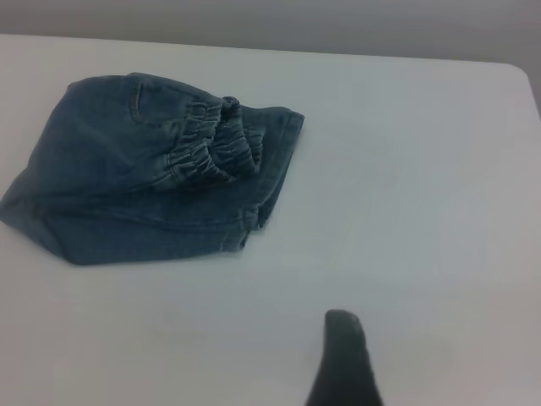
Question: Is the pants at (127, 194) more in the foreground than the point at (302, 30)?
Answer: yes

